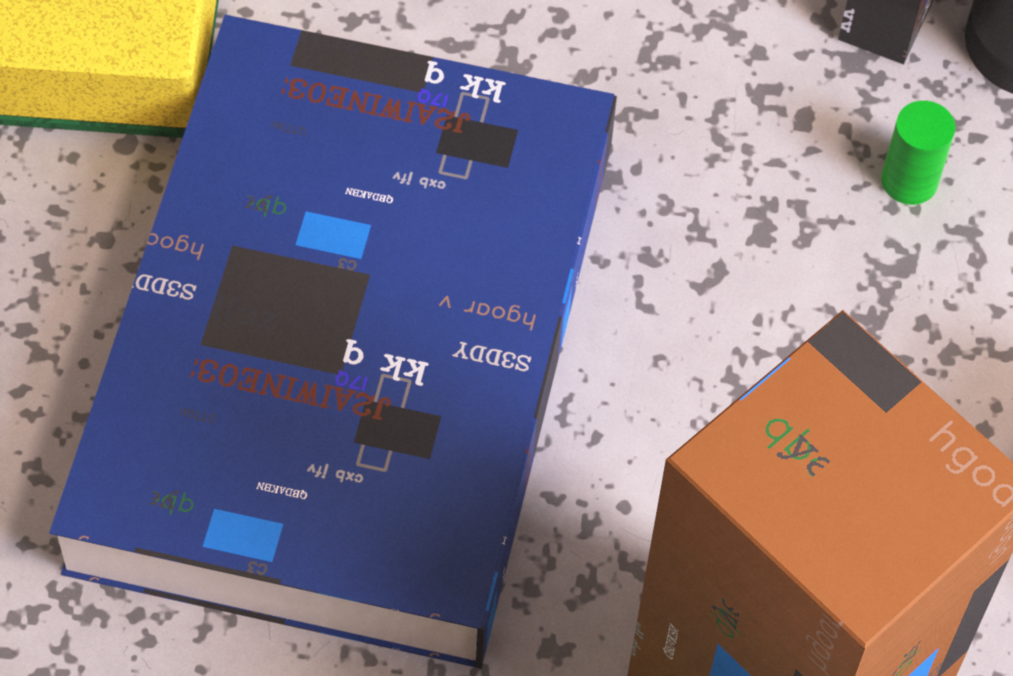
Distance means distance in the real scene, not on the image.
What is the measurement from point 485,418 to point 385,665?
8.7cm

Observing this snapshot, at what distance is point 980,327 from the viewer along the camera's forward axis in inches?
38.29

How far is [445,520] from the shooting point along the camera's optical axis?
0.89 meters

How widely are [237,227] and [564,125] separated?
120 millimetres

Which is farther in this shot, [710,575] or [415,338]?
[415,338]

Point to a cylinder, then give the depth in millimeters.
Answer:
(918, 152), 966 millimeters

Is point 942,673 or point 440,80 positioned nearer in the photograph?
point 942,673

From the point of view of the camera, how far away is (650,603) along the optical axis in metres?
0.80

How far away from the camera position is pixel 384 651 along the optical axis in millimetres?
907

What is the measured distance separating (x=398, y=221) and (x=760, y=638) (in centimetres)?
25.4

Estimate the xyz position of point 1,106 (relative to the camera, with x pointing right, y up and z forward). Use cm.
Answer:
(-18.0, 8.3, 98.9)

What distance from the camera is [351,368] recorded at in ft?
3.02

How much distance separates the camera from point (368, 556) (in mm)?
887

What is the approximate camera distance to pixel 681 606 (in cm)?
78.3

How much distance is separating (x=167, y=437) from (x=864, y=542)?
11.01 inches

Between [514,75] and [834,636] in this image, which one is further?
[514,75]

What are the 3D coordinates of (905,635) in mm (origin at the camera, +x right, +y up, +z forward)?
(105, -78, 729)

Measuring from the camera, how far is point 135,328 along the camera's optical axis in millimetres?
925
